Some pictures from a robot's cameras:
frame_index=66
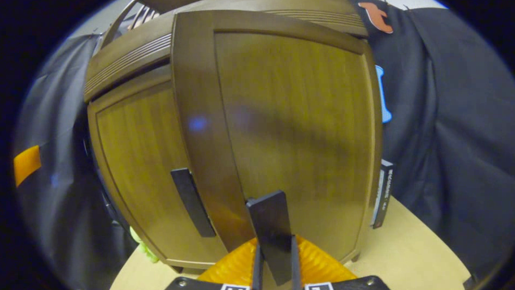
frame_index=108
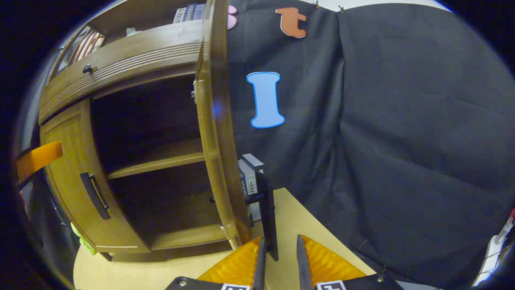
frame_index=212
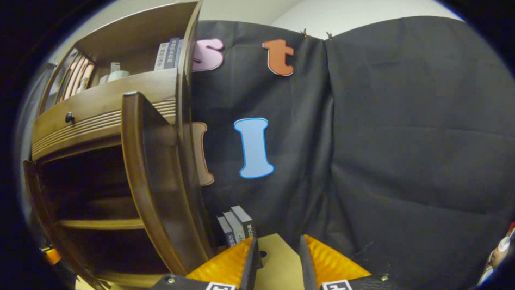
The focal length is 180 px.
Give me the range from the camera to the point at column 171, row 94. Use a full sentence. The z-distance from the camera to the point at column 171, row 94 is 0.31 m.
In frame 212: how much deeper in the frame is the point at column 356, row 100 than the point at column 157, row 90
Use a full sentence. The front-to-back separation from the point at column 157, row 90 back to the point at column 356, row 100 is 0.44 m.
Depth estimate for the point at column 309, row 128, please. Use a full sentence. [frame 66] Relative to the camera, the point at column 309, row 128 sits at a depth of 0.14 m.
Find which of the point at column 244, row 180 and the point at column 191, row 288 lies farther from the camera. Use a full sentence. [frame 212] Comparing the point at column 244, row 180 with the point at column 191, row 288, the object at greater depth is the point at column 244, row 180.
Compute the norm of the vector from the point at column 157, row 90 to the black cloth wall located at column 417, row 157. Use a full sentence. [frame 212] The segment joining the point at column 157, row 90 and the black cloth wall located at column 417, row 157 has a length of 0.82 m.
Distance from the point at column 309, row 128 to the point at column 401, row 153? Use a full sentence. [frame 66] The vector from the point at column 401, row 153 to the point at column 309, row 128 has a length of 0.74 m.
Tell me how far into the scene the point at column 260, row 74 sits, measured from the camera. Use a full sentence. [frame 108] Looking through the camera, the point at column 260, row 74 is about 0.74 m away.
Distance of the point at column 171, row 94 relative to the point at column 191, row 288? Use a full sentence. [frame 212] A string stretched from the point at column 191, row 288 to the point at column 171, row 94 would measure 0.35 m.
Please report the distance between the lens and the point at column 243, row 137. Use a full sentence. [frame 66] Seen from the camera, the point at column 243, row 137 lies at a depth of 0.12 m.
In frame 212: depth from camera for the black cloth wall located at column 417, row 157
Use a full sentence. Measured from the camera, the black cloth wall located at column 417, row 157 is 0.45 m away.
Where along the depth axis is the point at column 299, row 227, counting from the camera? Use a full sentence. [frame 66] Measured from the camera, the point at column 299, row 227 is 0.15 m away.
